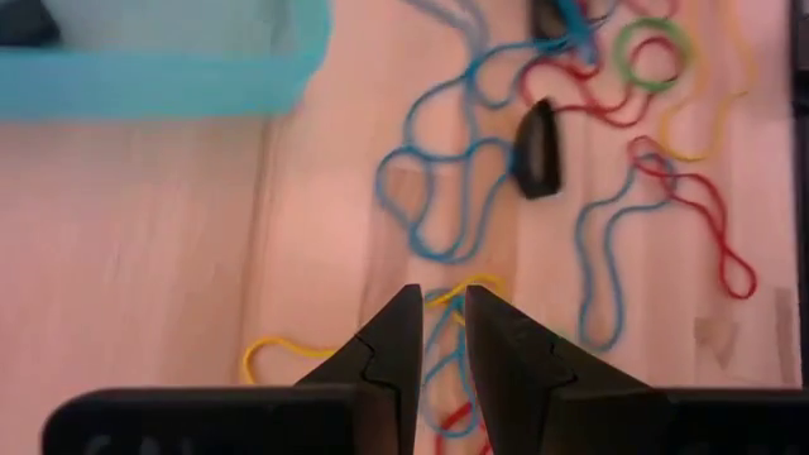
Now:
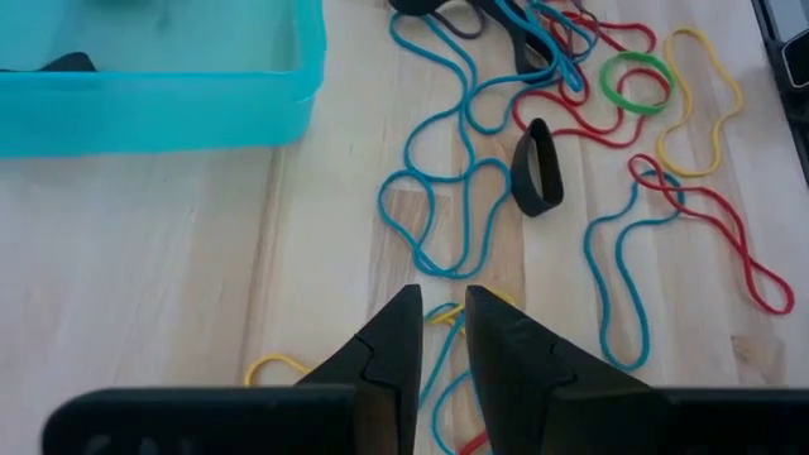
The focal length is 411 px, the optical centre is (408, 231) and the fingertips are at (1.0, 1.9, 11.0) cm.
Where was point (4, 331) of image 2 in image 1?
out of view
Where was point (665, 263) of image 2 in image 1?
[649, 249]
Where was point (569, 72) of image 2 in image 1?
[583, 40]
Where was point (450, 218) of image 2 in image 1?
[448, 199]
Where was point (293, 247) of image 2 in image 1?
[288, 227]
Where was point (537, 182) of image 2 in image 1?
[537, 165]
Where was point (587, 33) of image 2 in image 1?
out of view
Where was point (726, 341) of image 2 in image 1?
[689, 323]
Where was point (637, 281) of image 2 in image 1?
[621, 267]
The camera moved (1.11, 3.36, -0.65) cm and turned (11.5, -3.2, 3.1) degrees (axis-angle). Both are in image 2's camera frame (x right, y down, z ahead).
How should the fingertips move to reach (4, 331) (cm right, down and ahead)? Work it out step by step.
Same point in image 1: out of view, so can't triangulate
Estimated depth: about 17.0 cm
Right of the camera: about -16.9 cm
Down from the camera: about 4.2 cm
From the fingertips = (right, down, depth) - fingertips = (-16.9, 4.2, 17.0) - (1.0, 1.9, 11.0) = (-17.9, 2.3, 6.0) cm
Between the fingers? no
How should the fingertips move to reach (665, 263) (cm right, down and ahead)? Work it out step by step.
Same point in image 1: (649, 249)
Lens distortion: small
Without the rotation = (649, 249) rotated by (-11.5, 3.2, -3.1) degrees = (691, 321)
Parallax in y = 321 - 263 = 58 px
Pixels from centre = 321 - 231 = 90 px
Depth = (focal length * move down - pixels from centre * move ahead) / parallax = (411 * 3.36 - 90 * (-0.65)) / 58 = (1380.96 - (-58.5)) / 58 = 1439.46 / 58 = 24.8 cm
Right of the camera: about 15.7 cm
Down from the camera: about 2.0 cm
From the fingertips = (right, down, depth) - fingertips = (15.7, 2.0, 24.8) - (1.0, 1.9, 11.0) = (14.7, 0.1, 13.8) cm
Between the fingers? no
